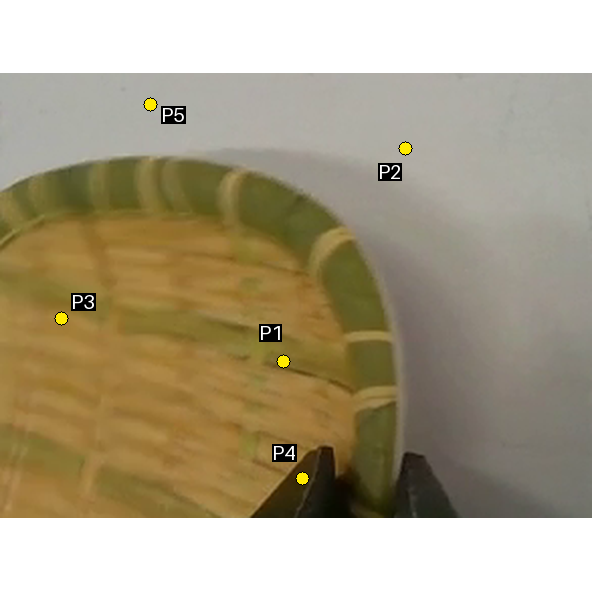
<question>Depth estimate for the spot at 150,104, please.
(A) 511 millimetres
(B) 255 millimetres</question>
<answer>(B) 255 millimetres</answer>
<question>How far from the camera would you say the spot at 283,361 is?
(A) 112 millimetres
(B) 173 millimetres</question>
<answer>(B) 173 millimetres</answer>
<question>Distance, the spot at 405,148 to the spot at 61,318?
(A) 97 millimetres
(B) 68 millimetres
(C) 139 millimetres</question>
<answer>(A) 97 millimetres</answer>
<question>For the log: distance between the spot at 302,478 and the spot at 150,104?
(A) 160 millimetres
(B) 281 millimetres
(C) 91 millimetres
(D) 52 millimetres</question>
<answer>(A) 160 millimetres</answer>
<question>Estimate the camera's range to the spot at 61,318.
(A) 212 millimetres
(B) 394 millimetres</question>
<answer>(A) 212 millimetres</answer>
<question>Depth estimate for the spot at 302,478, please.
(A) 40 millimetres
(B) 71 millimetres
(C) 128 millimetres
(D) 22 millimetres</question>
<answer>(C) 128 millimetres</answer>
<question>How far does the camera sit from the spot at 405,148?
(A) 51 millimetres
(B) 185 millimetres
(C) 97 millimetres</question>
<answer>(B) 185 millimetres</answer>
